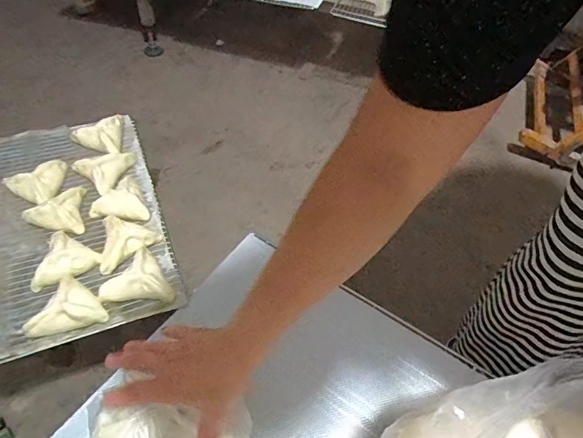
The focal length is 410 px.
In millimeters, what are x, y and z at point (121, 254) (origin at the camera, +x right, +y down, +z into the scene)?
(-280, 59, 677)

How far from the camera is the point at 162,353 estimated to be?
1.356ft

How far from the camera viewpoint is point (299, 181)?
127.9 cm

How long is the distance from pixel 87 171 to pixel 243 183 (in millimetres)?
531

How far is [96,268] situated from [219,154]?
0.729 m

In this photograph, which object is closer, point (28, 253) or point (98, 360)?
point (28, 253)

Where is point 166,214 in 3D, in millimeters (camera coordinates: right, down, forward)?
(-351, -12, 1159)

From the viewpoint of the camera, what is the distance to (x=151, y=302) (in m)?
0.636

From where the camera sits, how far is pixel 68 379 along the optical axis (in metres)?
0.881

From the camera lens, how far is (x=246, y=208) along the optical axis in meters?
1.209

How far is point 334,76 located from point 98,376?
1.321m

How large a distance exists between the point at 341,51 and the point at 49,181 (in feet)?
4.520

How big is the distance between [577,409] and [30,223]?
84.0cm

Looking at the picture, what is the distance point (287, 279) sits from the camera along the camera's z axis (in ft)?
1.181

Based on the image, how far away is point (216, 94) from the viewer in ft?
5.094

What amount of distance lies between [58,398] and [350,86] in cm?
136.1

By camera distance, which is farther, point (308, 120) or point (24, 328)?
point (308, 120)

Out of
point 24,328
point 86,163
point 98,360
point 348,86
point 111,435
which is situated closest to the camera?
point 111,435

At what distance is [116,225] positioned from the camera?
69.3 centimetres

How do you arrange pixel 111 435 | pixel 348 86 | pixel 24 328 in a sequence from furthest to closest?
pixel 348 86 → pixel 24 328 → pixel 111 435

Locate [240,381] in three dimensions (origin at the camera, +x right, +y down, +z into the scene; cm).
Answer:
(-4.8, 15.1, 38.4)

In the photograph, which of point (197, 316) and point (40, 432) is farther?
point (40, 432)

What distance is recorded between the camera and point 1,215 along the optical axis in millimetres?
745
